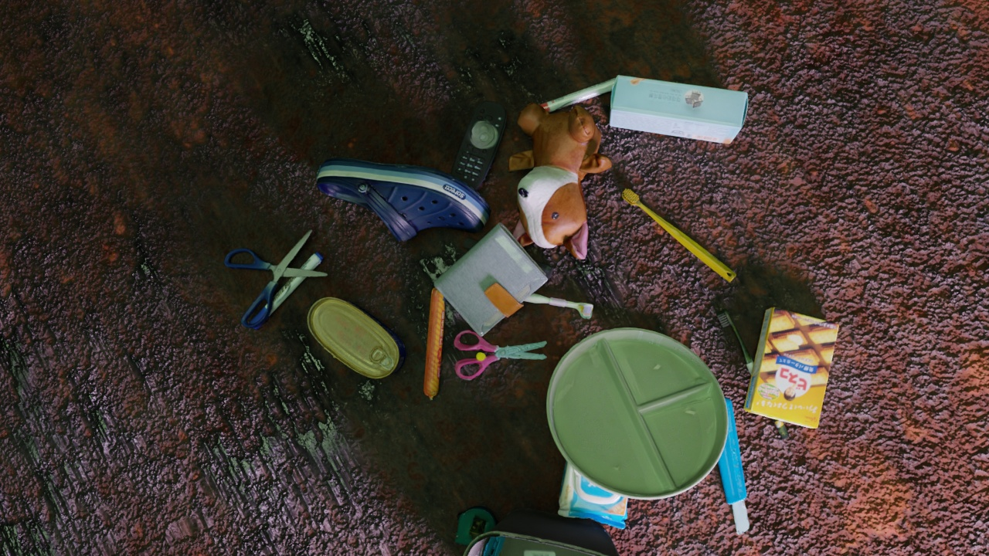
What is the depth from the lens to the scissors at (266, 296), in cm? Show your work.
Edge pixels: (223, 260), (311, 234)
Actual span across the view ≈ 13.3 cm
Apparent span = sqrt((311 - 223)^2 + (260 - 234)^2) = 92 px
Focal length ≈ 710 px
Depth = focal length * actual span / apparent span = 710 * 13.3 / 92 = 102.6 cm
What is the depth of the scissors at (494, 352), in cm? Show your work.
Edge pixels: (454, 344), (546, 344)
Actual span across the view ≈ 13.0 cm
Apparent span = 546 - 454 = 92 px
Depth = focal length * actual span / apparent span = 710 * 13.0 / 92 = 100.3 cm
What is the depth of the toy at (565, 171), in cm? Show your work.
Edge pixels: (577, 105), (577, 259)
Actual span across the view ≈ 20.5 cm
Apparent span = 259 - 105 = 154 px
Depth = focal length * actual span / apparent span = 710 * 20.5 / 154 = 94.5 cm
